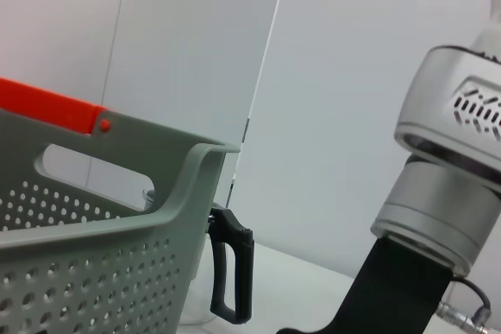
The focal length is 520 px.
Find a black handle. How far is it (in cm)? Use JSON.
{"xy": [226, 229], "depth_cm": 48.9}
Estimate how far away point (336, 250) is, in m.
0.848
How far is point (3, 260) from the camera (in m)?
0.175
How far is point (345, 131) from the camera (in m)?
0.822
